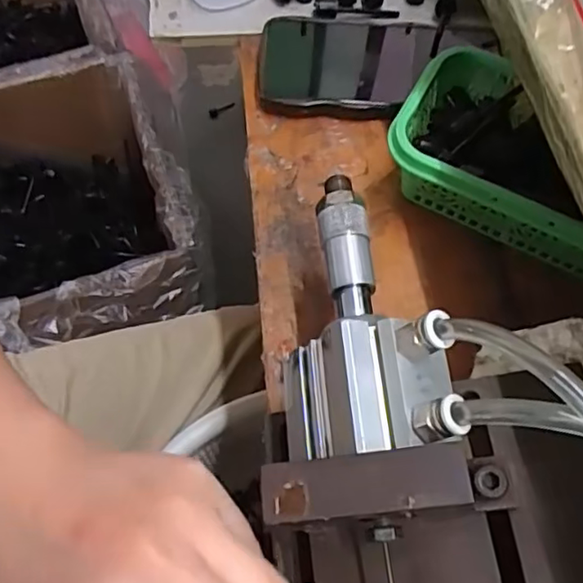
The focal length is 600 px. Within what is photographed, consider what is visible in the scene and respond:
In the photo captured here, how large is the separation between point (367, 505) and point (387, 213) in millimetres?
207

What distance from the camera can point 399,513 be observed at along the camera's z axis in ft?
0.65

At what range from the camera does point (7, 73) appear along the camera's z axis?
74.1 cm

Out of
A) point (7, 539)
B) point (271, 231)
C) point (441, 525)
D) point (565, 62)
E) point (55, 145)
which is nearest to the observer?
point (7, 539)

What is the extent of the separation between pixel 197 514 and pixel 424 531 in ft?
0.36

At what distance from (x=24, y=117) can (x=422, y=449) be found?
2.522ft

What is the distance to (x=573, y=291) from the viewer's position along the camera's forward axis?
0.35 m

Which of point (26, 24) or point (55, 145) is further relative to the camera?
point (26, 24)

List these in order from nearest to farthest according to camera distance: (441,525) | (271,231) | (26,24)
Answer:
1. (441,525)
2. (271,231)
3. (26,24)

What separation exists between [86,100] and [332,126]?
52.5 cm

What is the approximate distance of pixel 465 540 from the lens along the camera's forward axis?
0.25 metres

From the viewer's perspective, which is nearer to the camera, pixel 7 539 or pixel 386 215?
pixel 7 539

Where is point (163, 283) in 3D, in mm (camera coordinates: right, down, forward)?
(-138, -9, 646)

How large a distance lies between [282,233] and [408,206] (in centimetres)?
8.2

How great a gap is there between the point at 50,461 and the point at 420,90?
26.3cm

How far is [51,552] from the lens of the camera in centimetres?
18.7

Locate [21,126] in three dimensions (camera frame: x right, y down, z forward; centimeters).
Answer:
(-36.5, -22.3, 80.3)

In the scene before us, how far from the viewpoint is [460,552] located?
0.25 m

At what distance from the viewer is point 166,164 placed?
70.0cm

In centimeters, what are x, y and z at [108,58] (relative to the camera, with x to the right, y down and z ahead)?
(-23.3, -29.7, 75.3)

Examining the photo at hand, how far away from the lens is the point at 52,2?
963mm

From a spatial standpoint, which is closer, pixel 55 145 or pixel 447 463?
pixel 447 463

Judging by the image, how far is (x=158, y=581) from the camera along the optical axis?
176 millimetres
